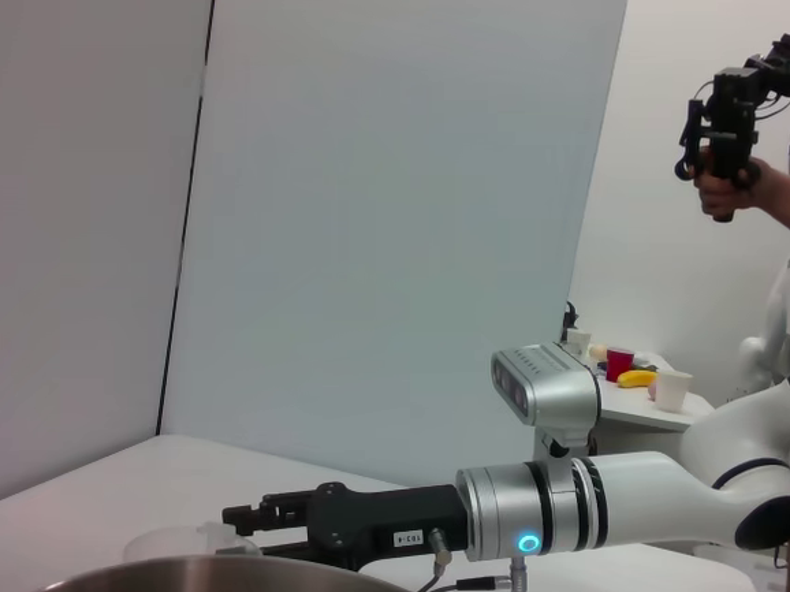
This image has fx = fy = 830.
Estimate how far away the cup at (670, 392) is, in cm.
180.5
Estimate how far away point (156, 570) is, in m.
0.387
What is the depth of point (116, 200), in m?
0.751
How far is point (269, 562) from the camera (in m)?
0.405
